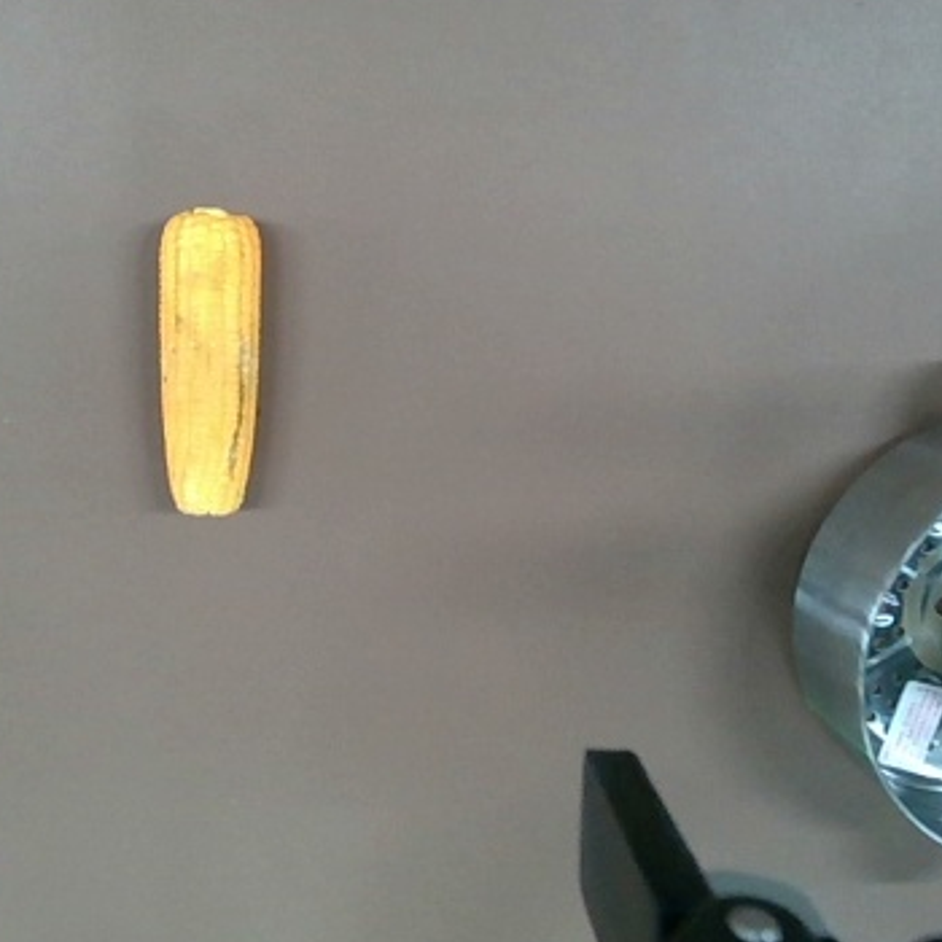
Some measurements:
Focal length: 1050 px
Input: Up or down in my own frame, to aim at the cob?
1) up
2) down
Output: 1
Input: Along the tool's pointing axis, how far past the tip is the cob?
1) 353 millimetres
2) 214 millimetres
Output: 1
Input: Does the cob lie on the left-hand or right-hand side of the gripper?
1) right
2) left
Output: 2
